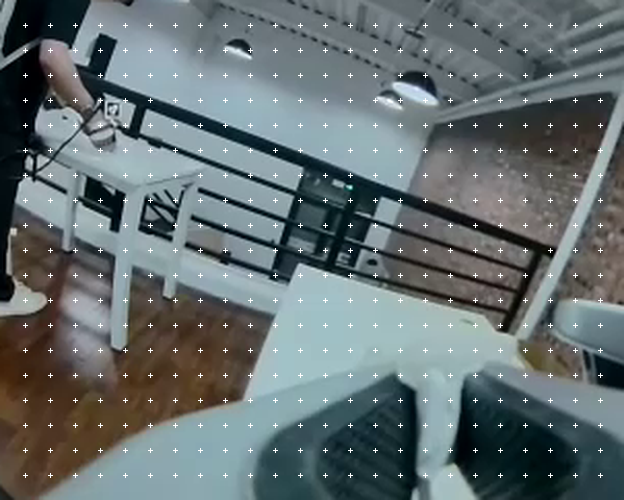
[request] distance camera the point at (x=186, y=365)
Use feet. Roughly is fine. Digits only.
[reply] 4
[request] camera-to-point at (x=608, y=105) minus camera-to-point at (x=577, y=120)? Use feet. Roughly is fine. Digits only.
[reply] -1
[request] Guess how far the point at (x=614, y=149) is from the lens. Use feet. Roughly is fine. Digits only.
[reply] 4
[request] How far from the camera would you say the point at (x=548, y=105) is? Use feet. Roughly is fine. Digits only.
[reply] 7
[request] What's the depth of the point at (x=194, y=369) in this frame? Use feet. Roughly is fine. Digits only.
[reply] 4
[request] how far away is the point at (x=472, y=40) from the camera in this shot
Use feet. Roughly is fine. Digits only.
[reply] 8
